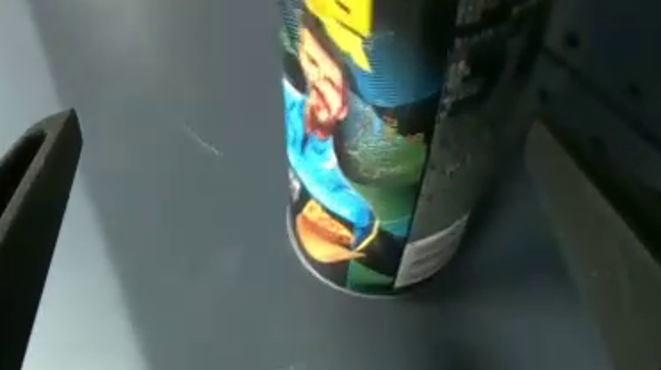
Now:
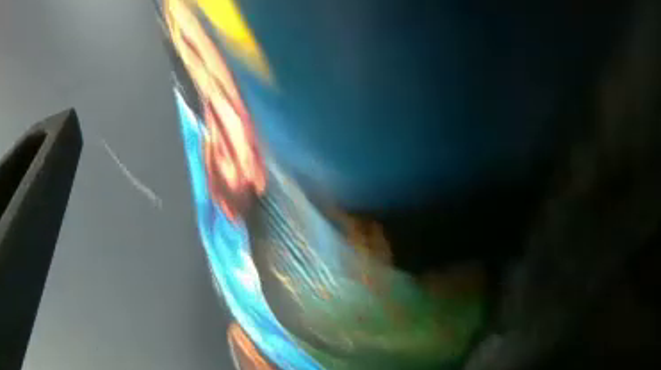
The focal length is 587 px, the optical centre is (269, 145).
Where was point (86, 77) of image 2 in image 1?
[151, 73]
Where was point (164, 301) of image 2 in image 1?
[228, 210]
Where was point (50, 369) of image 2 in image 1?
[160, 252]
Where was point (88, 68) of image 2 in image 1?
[151, 67]
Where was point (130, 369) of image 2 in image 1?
[212, 248]
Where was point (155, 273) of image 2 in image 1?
[220, 194]
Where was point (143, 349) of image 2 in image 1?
[218, 237]
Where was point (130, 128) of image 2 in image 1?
[190, 106]
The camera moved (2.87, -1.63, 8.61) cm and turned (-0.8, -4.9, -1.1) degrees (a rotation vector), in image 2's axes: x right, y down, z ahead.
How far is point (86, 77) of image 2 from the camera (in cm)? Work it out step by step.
Match in image 1: (151, 73)
Lens distortion: small
With the camera's turn undone = (151, 73) rotated by (0.8, 4.9, 1.1) degrees = (204, 64)
Parallax in x = 204 - 86 = 118 px
Pixels from centre = 204 - 269 = -65 px
Depth = (focal length * move right - pixels from centre * move ahead) / parallax = (587 * 2.87 - (-65) * 8.61) / 118 = (1684.69 - (-559.65)) / 118 = 2244.34 / 118 = 19.0 cm
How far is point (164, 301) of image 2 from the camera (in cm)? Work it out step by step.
Match in image 1: (228, 210)
Lens distortion: small
With the camera's turn undone = (228, 210) rotated by (0.8, 4.9, 1.1) degrees = (277, 201)
Parallax in x = 277 - 164 = 113 px
Pixels from centre = 277 - 269 = 8 px
Depth = (focal length * move right - pixels from centre * move ahead) / parallax = (587 * 2.87 - 8 * 8.61) / 113 = (1684.69 - 68.88) / 113 = 1615.81 / 113 = 14.3 cm
